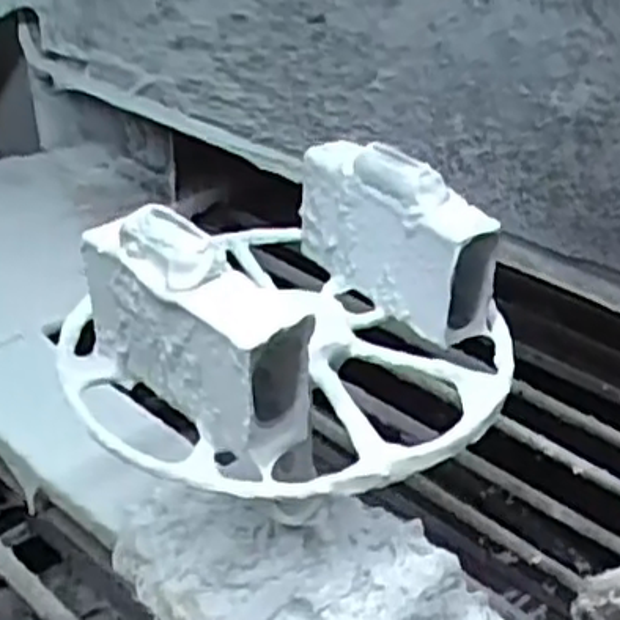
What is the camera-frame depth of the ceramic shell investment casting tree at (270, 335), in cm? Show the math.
Opposite edges: (59, 335), (512, 337)
True size parallel to the image plane: about 27.0 cm
Size in the image = sqrt((512 - 59)^2 + (337 - 335)^2) = 453 px
Focal length: about 930 px
Distance from the camera = focal length * true size / size in the image = 930 * 27.0 / 453 = 55.4 cm
